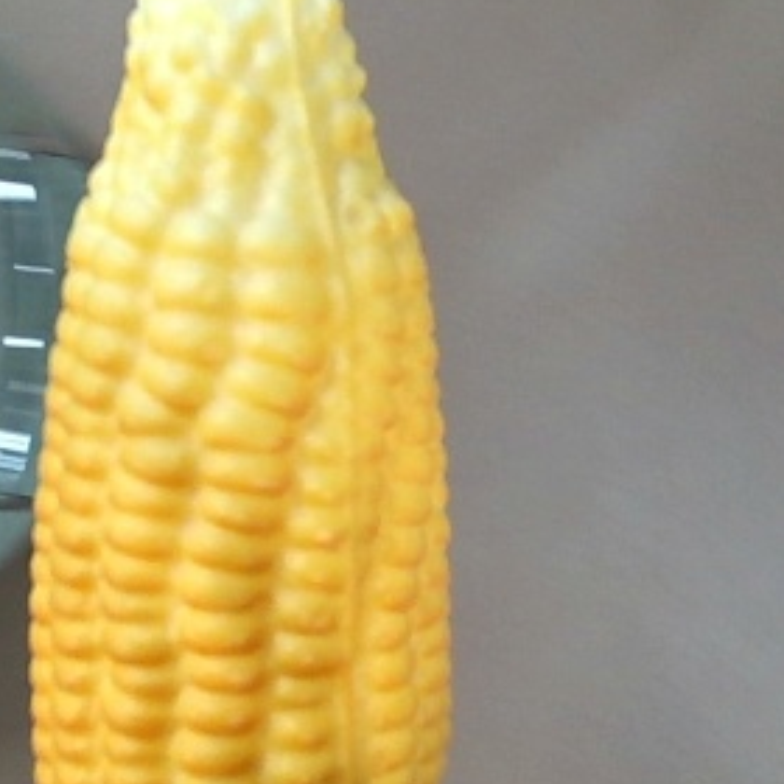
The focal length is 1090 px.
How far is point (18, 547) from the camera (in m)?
0.434
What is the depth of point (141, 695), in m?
0.104
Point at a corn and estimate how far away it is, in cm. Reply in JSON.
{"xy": [236, 603], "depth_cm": 10.1}
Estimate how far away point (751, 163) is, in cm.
40.6
